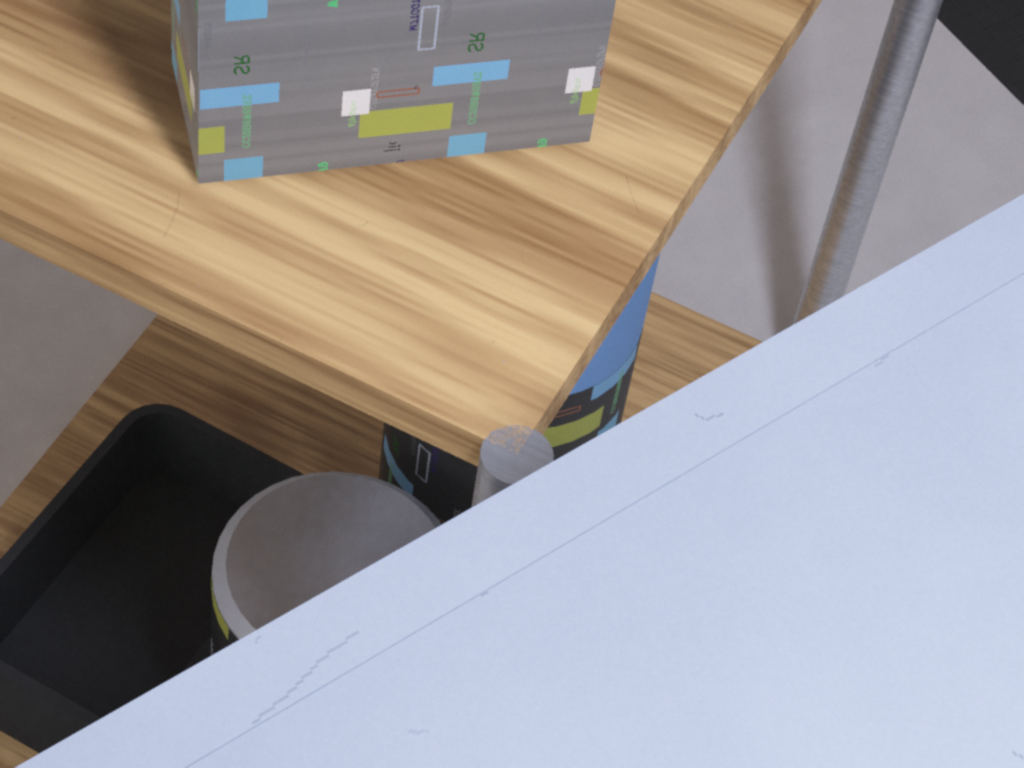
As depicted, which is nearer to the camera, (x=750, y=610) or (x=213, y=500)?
(x=750, y=610)

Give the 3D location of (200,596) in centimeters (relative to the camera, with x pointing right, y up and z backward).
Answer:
(-10.8, -7.4, -81.8)

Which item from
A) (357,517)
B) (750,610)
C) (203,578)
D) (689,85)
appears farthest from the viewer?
(203,578)

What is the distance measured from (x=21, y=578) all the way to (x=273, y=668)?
521 millimetres

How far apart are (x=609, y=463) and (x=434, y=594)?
0.103ft

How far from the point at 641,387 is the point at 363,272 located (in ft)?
1.32

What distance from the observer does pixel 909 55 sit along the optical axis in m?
0.78

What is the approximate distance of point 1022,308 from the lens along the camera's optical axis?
0.34 metres

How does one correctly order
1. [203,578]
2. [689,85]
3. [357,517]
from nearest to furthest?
[689,85]
[357,517]
[203,578]

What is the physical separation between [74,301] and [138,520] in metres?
0.12

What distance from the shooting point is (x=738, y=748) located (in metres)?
0.29

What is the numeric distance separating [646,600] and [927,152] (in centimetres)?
73.5

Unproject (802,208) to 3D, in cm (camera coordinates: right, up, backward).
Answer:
(12.0, 7.3, -97.8)

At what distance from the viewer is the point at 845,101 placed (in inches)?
40.11

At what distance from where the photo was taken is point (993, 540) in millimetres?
311

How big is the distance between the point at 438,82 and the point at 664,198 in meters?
0.06

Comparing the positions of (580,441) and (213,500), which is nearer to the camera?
(580,441)

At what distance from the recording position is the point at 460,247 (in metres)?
0.51

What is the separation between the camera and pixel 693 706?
29.0cm

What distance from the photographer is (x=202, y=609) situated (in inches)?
32.10

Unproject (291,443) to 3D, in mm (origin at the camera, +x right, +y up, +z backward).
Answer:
(-81, -22, -866)

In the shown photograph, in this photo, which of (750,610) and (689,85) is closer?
(750,610)

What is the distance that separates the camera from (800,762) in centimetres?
28.7
